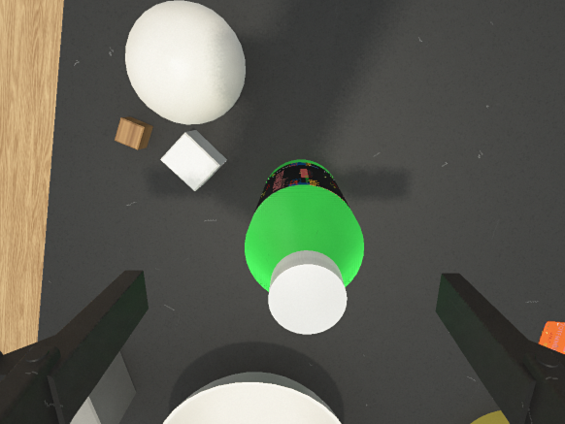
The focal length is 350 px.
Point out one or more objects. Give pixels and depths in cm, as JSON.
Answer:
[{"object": "cube", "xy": [133, 133], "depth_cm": 25.9}, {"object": "bottle", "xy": [307, 233], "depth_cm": 15.2}, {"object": "block", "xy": [193, 159], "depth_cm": 25.1}, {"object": "ball", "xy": [184, 62], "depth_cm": 19.2}, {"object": "bowl", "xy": [252, 410], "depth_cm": 34.7}]

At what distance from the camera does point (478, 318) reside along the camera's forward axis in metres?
0.10

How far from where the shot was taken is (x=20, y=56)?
952mm

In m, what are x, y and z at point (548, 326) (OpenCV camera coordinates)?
(0.245, 0.105, 0.313)

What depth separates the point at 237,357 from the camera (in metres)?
0.34

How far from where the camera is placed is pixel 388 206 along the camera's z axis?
0.29 metres

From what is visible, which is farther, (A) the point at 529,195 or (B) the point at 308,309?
(A) the point at 529,195

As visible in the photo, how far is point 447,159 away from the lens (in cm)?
27.4

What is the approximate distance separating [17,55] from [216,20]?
105.8 centimetres

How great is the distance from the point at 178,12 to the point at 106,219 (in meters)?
0.18

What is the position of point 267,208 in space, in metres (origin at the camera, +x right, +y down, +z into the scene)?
(-0.007, -0.002, 0.171)

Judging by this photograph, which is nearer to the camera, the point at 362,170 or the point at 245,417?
the point at 362,170

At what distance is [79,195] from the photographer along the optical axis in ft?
0.96

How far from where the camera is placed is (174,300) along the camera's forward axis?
1.047ft

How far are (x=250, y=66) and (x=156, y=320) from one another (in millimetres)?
239

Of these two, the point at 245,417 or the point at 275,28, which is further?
the point at 245,417

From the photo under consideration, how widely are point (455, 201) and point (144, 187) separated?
0.26 meters

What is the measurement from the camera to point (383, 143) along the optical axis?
10.70 inches
